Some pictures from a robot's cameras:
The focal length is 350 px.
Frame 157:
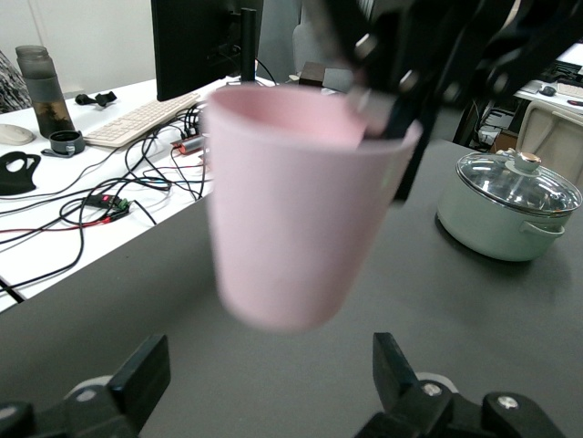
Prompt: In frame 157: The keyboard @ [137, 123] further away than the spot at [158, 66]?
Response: Yep

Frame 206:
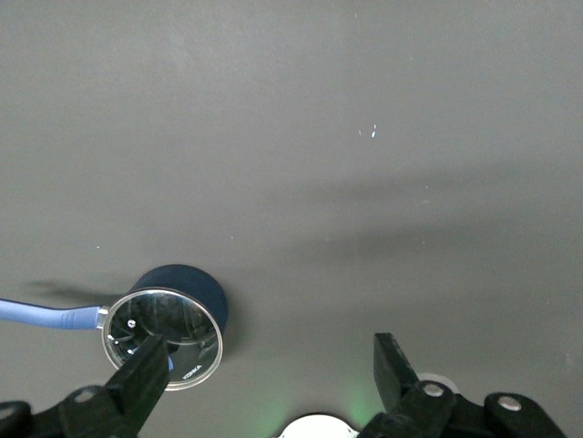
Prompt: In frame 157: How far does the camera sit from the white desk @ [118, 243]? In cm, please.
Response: 65.7

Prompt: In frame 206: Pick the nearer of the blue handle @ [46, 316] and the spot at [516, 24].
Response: spot at [516, 24]

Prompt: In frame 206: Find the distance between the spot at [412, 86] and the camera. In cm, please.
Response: 46.3

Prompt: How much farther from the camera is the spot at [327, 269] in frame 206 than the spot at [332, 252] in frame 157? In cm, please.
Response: 35.1

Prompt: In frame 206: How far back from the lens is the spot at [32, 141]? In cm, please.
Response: 48.7

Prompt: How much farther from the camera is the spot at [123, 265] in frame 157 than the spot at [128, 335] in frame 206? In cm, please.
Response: 10.3

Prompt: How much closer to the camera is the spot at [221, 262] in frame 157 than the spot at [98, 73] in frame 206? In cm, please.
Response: 22.8

